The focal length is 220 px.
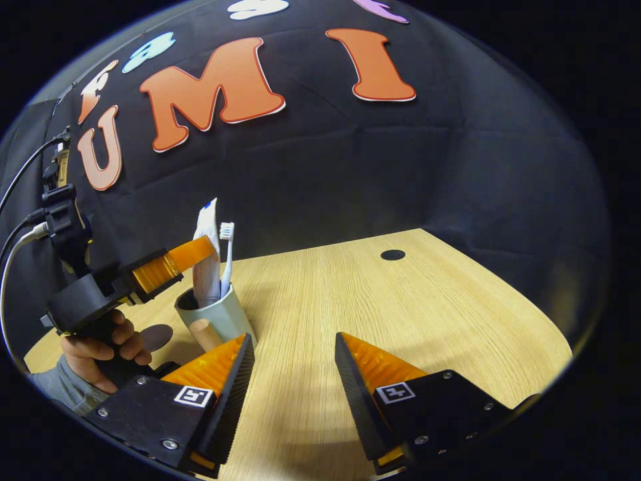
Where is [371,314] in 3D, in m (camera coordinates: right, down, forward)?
(0.071, 0.108, 0.271)

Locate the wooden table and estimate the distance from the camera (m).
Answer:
(394, 313), 0.266 m

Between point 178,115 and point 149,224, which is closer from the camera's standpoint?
point 178,115

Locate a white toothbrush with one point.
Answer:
(228, 264)

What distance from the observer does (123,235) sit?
527 mm

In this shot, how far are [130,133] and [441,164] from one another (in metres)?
0.880

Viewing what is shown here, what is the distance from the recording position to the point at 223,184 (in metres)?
0.498

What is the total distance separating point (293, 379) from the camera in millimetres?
179

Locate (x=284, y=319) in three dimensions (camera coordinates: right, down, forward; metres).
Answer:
(-0.048, 0.126, 0.289)

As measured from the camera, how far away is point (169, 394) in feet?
0.160

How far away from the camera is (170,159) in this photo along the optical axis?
1.481 ft

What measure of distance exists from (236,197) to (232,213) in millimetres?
51

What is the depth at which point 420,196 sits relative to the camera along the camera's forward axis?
1.753 ft

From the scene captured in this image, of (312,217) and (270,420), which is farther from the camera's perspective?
(312,217)

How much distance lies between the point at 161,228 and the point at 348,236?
0.542 m

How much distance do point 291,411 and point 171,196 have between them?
0.617 meters

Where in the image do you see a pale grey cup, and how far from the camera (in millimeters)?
(223, 315), 203 millimeters

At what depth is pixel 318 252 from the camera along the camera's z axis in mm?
533

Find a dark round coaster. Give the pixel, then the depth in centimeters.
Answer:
(156, 336), 25.6 centimeters

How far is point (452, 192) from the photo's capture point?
1.720 feet

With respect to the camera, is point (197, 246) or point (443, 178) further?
point (443, 178)
